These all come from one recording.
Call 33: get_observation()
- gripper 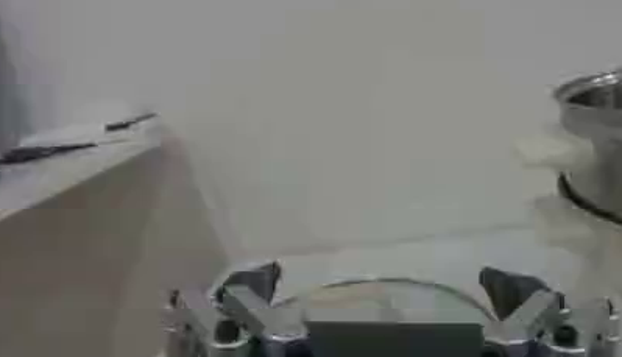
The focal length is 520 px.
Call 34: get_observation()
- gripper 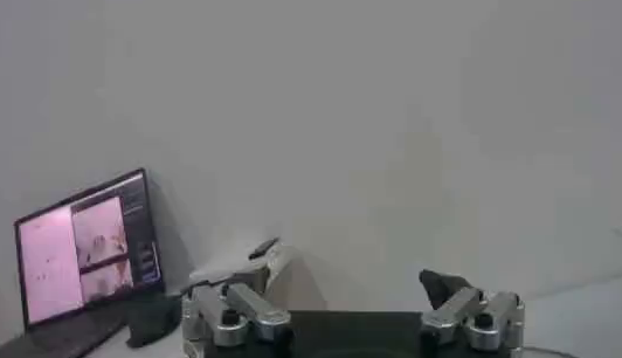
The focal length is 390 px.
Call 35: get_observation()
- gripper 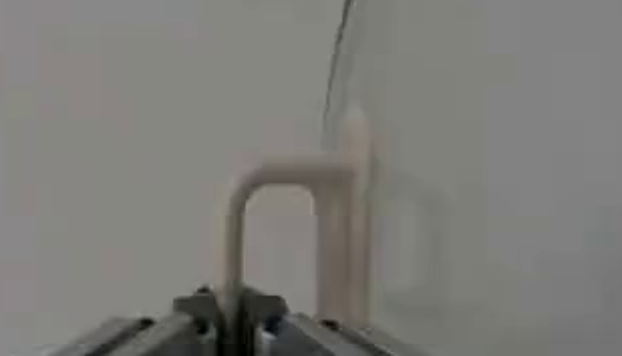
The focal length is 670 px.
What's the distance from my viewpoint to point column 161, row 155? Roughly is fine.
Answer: about 55 cm
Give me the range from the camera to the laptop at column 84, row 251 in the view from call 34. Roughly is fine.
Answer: about 84 cm
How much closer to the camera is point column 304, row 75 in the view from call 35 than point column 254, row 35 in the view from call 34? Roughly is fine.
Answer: 17 cm
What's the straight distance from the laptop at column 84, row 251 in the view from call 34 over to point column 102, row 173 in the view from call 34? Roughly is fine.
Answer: about 17 cm
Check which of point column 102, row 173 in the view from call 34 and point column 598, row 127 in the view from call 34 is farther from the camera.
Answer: point column 102, row 173 in the view from call 34
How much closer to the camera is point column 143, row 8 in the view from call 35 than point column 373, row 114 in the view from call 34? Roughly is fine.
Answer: 15 cm
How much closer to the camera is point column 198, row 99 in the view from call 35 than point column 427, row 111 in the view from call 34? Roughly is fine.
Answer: 10 cm
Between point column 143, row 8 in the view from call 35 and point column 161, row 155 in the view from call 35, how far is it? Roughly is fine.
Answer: about 12 cm
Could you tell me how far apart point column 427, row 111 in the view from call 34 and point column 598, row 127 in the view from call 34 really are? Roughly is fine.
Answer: about 26 cm
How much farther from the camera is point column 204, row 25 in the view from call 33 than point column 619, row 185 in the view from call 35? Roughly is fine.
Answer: 14 cm
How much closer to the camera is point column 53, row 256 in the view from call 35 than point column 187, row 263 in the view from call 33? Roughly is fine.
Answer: 28 cm
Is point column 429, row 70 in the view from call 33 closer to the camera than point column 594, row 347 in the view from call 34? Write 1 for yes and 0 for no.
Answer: 0
